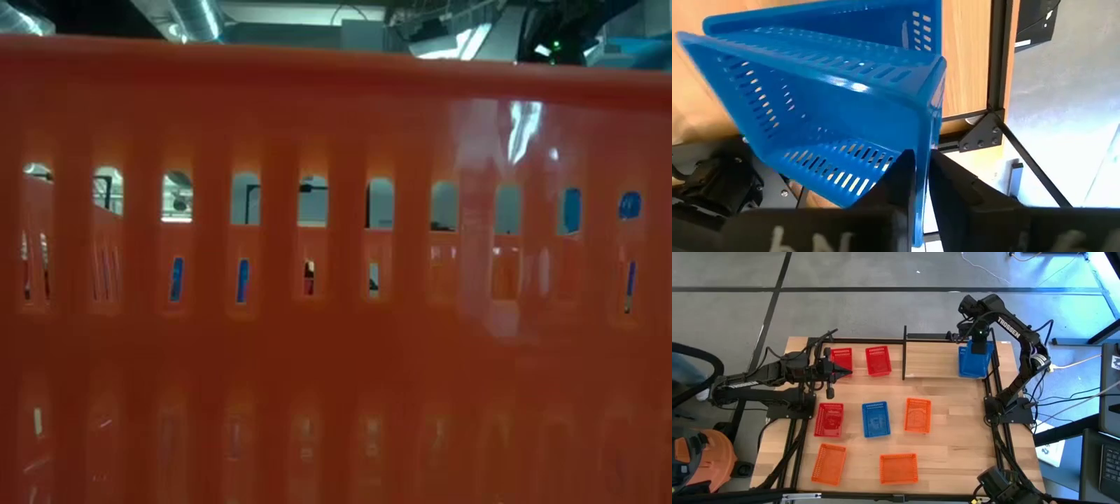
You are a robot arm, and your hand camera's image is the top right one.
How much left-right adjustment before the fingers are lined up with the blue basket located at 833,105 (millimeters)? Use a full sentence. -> Relative to the jaws, the side-to-side position of the blue basket located at 833,105 is 59 mm left.
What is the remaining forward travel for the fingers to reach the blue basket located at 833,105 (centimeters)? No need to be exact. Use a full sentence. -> The approach depth from the fingertips to the blue basket located at 833,105 is about 7 cm.
